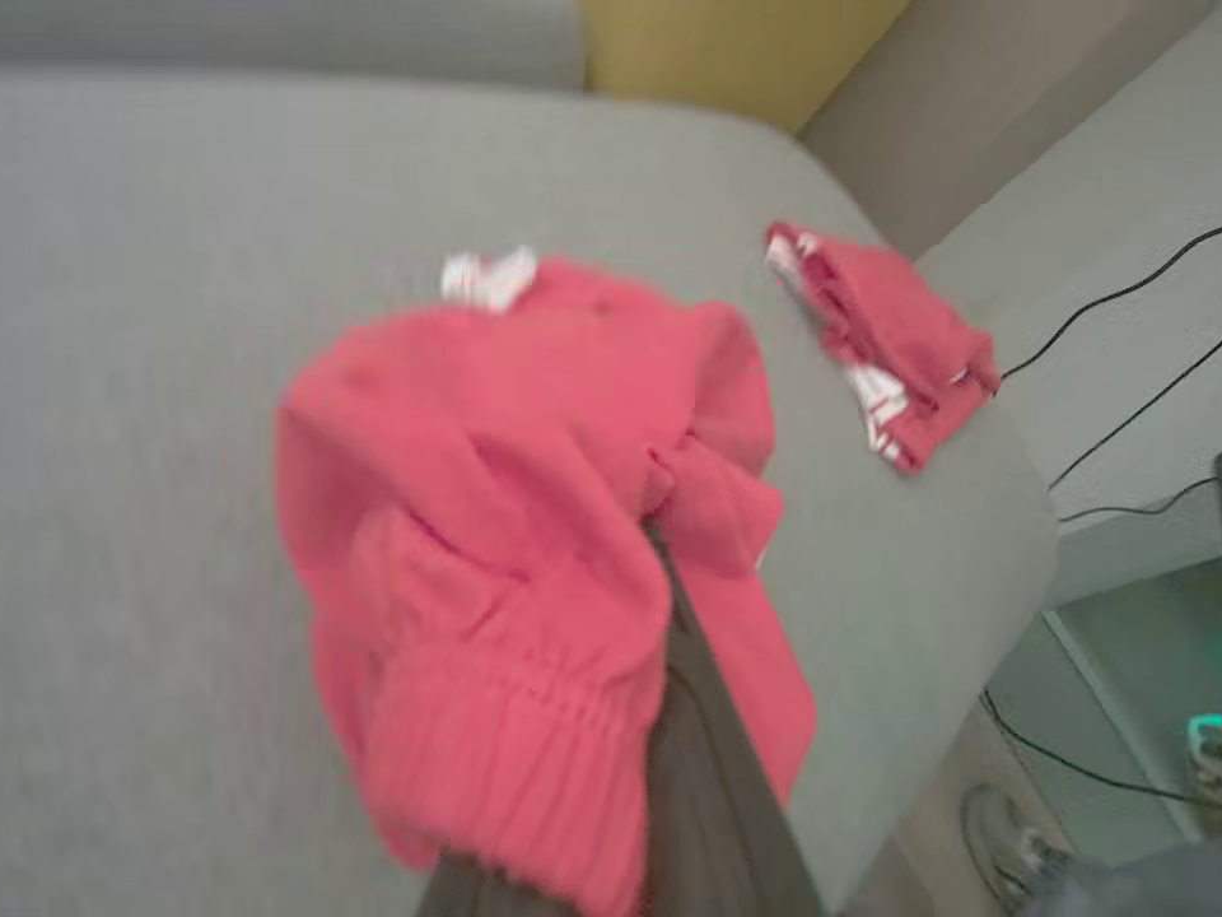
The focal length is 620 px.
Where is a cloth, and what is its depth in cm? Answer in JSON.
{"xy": [910, 354], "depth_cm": 43.3}
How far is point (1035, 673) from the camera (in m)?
0.883
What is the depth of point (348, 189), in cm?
31.0
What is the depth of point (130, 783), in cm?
16.8
